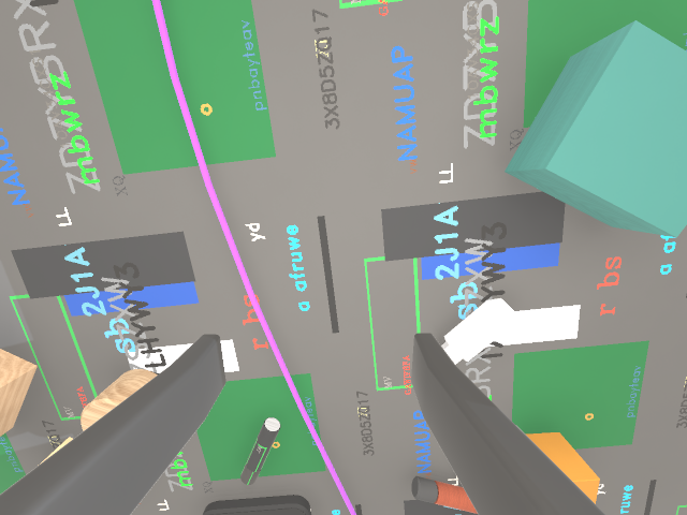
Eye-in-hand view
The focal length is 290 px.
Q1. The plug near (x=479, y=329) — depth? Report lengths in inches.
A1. about 6.1 inches

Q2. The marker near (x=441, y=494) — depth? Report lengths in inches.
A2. about 7.2 inches

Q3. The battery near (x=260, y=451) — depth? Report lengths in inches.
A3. about 6.8 inches

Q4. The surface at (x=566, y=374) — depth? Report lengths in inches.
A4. about 6.8 inches

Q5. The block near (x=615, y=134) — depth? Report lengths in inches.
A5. about 4.4 inches

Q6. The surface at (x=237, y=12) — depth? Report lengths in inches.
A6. about 5.0 inches

